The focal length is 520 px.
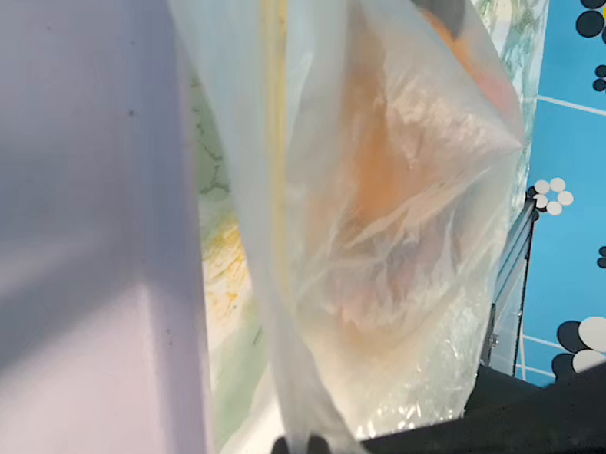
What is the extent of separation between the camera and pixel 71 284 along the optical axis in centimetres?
11.1

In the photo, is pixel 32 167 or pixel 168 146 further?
pixel 168 146

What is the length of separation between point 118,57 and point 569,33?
624 mm

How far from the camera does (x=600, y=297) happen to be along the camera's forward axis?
2.248ft

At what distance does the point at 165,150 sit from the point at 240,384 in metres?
0.086

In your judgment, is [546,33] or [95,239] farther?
[546,33]

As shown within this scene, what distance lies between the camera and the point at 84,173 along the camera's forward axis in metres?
0.106

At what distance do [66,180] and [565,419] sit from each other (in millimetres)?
104

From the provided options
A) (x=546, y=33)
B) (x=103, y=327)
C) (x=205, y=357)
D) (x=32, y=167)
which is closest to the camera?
(x=32, y=167)

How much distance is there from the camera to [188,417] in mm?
156

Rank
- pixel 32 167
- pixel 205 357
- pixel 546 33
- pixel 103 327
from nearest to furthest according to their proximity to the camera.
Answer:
pixel 32 167, pixel 103 327, pixel 205 357, pixel 546 33

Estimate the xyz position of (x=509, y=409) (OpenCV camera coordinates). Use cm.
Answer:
(4.0, 3.2, 10.4)

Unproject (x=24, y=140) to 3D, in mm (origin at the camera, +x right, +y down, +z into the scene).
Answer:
(-52, -15, 93)

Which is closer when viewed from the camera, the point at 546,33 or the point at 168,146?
the point at 168,146

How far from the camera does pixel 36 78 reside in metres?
0.092

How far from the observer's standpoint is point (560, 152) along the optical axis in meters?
0.644

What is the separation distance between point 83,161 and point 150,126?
0.019 m

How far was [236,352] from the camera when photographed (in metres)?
0.171

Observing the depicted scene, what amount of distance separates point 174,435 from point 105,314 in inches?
1.95

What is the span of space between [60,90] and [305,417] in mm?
78

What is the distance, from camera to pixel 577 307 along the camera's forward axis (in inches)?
27.78

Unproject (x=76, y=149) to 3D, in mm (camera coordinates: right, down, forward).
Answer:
(-46, -15, 103)

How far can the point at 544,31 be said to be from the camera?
551 mm
